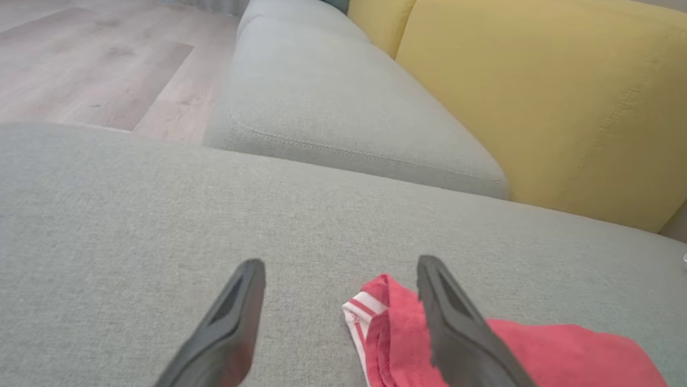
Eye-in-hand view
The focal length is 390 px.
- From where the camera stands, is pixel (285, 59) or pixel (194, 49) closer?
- Pixel (285, 59)
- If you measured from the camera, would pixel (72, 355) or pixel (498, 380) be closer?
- Pixel (498, 380)
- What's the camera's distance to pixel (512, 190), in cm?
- Around 80.6 cm
